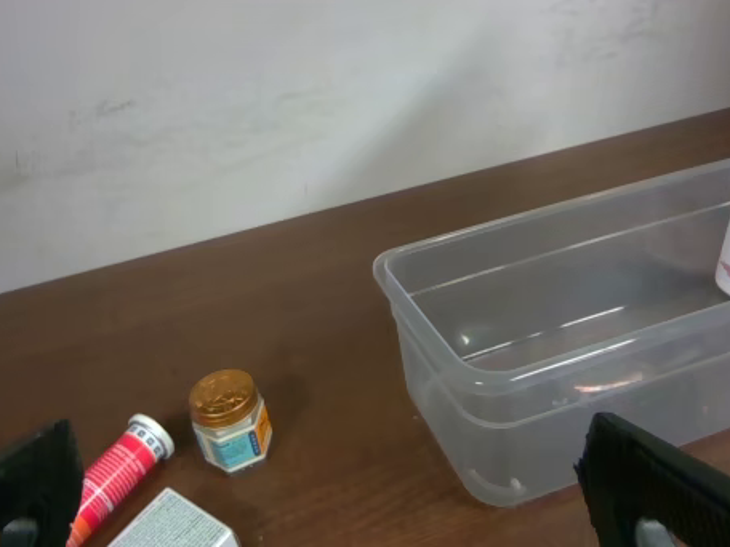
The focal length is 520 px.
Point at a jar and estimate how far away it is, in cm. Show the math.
Pixel: (226, 402)
Edge pixels: (214, 372), (246, 468)
Apparent size = sqrt((246 - 214)^2 + (468 - 372)^2) = 101 px
Physical size ≈ 6.0 cm
Distance = focal length * physical size / apparent size = 520 * 6.0 / 101 = 30.9 cm
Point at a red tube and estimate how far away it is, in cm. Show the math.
Pixel: (144, 445)
Edge pixels: (93, 465), (125, 497)
Apparent size = sqrt((125 - 93)^2 + (497 - 465)^2) = 45 px
Physical size ≈ 2.5 cm
Distance = focal length * physical size / apparent size = 520 * 2.5 / 45 = 28.9 cm
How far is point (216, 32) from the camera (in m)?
0.539
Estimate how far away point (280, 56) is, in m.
0.566
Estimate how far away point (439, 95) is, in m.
0.636
